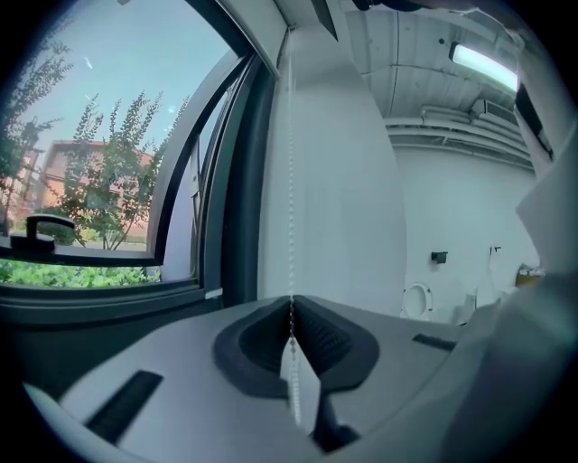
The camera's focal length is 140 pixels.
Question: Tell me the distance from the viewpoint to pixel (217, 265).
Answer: That's 19.1 cm.

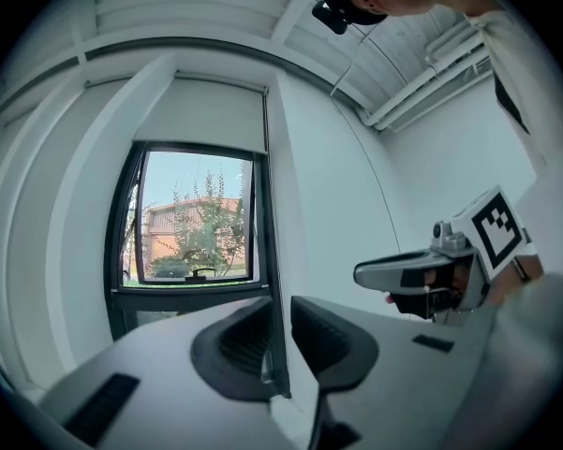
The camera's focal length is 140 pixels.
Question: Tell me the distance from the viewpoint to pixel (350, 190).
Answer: That's 67.8 cm.

